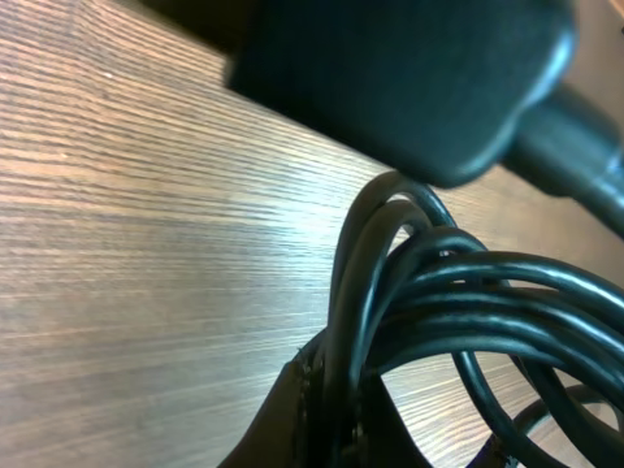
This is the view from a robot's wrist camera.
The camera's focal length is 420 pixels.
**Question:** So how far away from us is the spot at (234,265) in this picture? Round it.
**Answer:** 8 in

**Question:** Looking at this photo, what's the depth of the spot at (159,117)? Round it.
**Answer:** 7 in

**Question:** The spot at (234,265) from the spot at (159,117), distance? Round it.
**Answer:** 3 in

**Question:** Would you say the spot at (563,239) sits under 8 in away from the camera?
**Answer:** no

